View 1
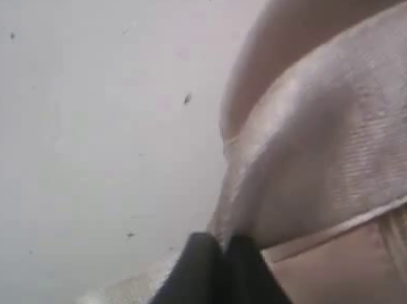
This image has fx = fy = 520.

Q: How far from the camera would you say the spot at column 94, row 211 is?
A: 20.4 cm
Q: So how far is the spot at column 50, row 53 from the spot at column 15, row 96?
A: 2.3 cm
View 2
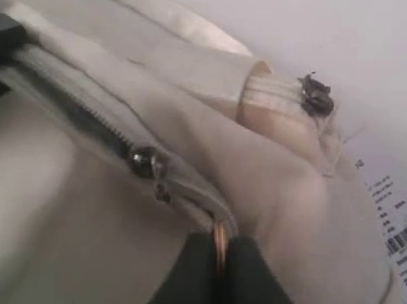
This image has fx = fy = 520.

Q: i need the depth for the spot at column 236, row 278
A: 9.6 cm
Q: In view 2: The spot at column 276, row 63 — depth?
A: 33.8 cm
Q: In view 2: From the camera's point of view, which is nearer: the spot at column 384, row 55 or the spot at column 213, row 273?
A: the spot at column 213, row 273
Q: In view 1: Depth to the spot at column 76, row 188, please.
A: 20.7 cm
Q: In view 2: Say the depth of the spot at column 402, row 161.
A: 31.7 cm
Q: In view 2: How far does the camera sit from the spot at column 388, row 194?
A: 31.4 cm
